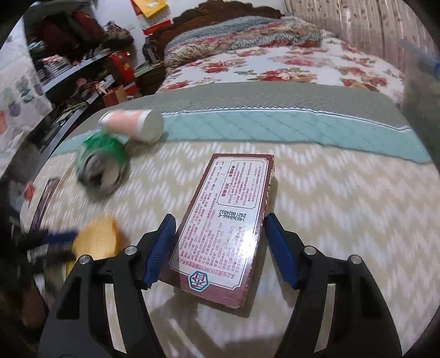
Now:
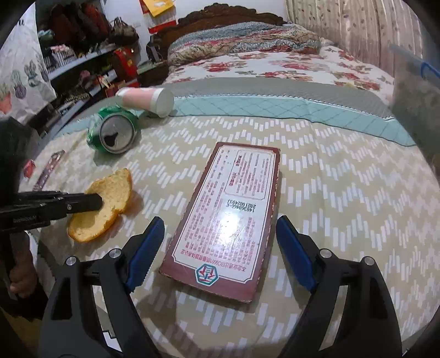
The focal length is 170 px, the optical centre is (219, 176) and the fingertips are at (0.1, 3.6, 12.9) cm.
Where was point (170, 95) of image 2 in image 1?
[158, 118]
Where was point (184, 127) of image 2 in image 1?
[176, 158]
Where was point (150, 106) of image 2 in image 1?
[136, 133]
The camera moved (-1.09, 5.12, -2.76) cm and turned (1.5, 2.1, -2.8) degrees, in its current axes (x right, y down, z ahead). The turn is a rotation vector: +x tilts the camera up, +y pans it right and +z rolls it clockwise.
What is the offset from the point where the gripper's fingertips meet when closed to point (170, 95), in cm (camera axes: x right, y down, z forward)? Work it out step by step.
Match in image 1: (158, 118)
Lens distortion: too large to triangulate
Estimated depth ≈ 25.6 cm
Right of the camera ≈ -8.4 cm
Down from the camera ≈ -13.7 cm
Offset = (right, down, depth) - fingertips = (-8.4, -13.7, 25.6) - (0.1, 3.6, 12.9) = (-8.5, -17.3, 12.7) cm
If I closed now, would that point be between the fingertips? no
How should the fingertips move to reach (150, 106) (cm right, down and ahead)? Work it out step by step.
Match in image 1: (136, 133)
Lens distortion: too large to triangulate
Estimated depth ≈ 23.4 cm
Right of the camera ≈ -10.8 cm
Down from the camera ≈ -11.0 cm
Offset = (right, down, depth) - fingertips = (-10.8, -11.0, 23.4) - (0.1, 3.6, 12.9) = (-10.9, -14.6, 10.5) cm
If I closed now, would that point be between the fingertips? no
